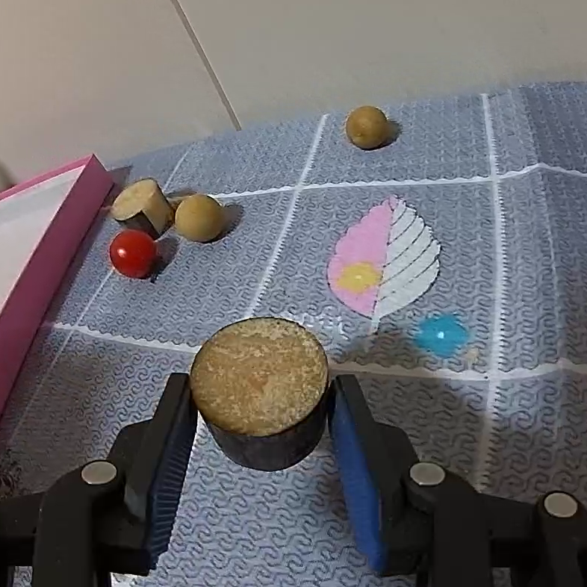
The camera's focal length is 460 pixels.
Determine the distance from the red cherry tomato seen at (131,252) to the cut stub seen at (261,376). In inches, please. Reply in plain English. Straight-line distance, the red cherry tomato seen at (131,252) to the cut stub seen at (261,376): 5.8 in.
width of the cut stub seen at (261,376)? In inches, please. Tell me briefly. The cut stub seen at (261,376) is roughly 1.3 in across.
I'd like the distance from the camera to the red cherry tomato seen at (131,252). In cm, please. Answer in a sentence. Looking through the camera, the red cherry tomato seen at (131,252) is about 24.1 cm away.
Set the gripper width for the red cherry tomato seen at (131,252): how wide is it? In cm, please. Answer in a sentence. A grasp on the red cherry tomato seen at (131,252) requires a jaw opening of about 2.6 cm.
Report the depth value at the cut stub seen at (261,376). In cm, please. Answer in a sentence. The camera is separated from the cut stub seen at (261,376) by 11.4 cm.
